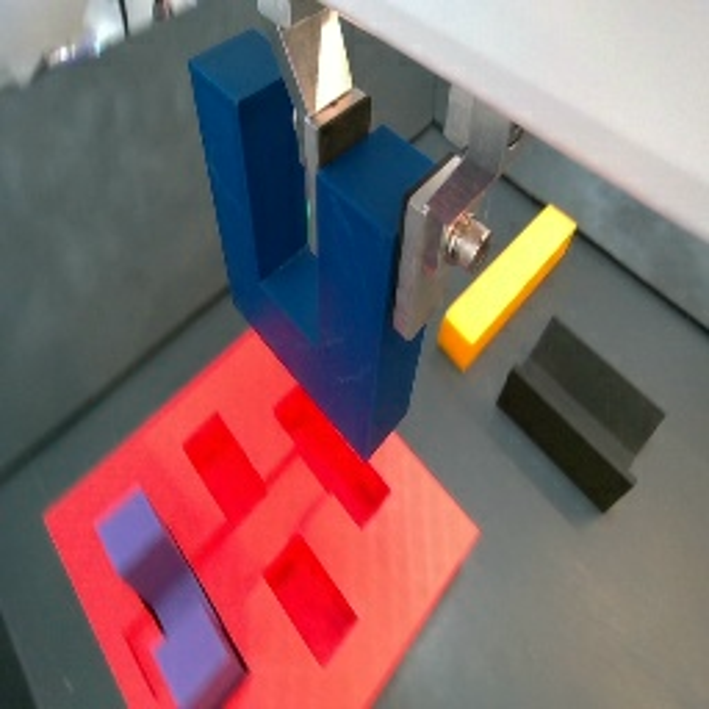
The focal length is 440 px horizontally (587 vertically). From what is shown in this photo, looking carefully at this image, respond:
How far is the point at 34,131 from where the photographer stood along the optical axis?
1.243ft

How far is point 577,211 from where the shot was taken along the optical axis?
544mm

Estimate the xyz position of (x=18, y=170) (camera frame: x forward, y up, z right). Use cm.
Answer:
(37.4, 12.3, -28.6)

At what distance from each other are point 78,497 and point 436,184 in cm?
32.8

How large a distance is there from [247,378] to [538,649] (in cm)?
28.8

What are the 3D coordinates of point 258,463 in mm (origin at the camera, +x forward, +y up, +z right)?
(342, -63, -69)

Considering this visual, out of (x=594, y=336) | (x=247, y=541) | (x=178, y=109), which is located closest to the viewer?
(x=247, y=541)

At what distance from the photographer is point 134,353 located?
1.426ft

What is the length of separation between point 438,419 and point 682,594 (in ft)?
0.745

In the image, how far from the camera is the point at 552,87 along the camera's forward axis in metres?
0.066

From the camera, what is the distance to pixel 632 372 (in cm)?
45.9

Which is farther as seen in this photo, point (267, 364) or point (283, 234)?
point (267, 364)

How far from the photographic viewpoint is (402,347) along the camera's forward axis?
163 millimetres

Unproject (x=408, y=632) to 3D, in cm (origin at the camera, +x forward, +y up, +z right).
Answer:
(29.2, -14.0, 4.2)

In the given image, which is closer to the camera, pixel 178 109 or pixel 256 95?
pixel 256 95

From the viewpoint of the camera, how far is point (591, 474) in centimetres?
38.0

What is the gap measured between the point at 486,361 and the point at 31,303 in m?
0.438

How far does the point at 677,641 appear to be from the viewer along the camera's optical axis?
345 millimetres

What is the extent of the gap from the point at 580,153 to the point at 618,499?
377 millimetres

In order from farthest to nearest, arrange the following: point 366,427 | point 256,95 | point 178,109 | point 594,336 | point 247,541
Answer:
point 594,336
point 178,109
point 247,541
point 366,427
point 256,95

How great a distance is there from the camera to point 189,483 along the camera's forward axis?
1.091 ft

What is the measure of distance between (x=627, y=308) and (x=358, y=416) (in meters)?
0.456
